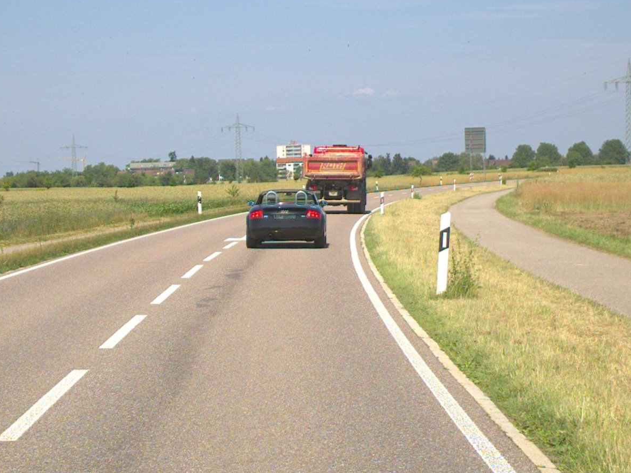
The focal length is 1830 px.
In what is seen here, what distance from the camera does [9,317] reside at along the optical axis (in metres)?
19.9

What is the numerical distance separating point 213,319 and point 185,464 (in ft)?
32.8

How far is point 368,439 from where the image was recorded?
10.9 meters

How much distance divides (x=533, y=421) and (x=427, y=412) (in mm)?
781

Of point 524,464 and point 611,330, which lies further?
point 611,330

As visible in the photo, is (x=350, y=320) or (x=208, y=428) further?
(x=350, y=320)

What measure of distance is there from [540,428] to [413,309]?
10.3 meters

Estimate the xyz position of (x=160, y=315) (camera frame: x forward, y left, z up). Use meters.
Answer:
(20.12, 1.70, -0.87)

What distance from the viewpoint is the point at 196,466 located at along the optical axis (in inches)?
381

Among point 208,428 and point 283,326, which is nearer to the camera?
point 208,428

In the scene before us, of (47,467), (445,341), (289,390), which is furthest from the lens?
(445,341)

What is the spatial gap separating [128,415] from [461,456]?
259 cm

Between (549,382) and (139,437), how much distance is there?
3.65 metres

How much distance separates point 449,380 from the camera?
46.1 ft

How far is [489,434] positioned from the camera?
1110 centimetres

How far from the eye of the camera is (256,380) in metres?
13.8

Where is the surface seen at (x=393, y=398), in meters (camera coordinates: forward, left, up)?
(12.77, -0.54, -1.12)

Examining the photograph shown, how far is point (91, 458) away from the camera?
10071 mm

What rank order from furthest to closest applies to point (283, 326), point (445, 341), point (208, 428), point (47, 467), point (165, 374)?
point (283, 326) > point (445, 341) > point (165, 374) > point (208, 428) > point (47, 467)

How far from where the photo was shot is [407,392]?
43.2 feet

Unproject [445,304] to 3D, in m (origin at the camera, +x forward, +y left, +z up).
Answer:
(21.15, -1.50, -0.78)

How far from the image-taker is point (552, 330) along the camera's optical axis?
1817 centimetres

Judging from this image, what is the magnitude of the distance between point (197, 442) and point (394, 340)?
23.2ft
